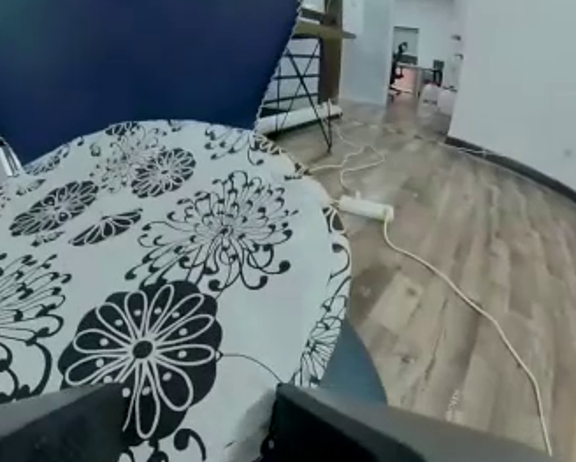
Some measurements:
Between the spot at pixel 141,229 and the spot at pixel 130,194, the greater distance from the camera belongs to the spot at pixel 130,194.
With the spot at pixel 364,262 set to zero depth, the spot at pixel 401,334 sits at -23.0 centimeters.
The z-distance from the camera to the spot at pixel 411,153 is 207.1 centimeters.
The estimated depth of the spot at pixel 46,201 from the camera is 21.0 centimeters.
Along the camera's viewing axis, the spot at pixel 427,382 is 61.7 centimeters out.
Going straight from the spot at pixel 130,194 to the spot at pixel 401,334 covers 75.6 centimeters.
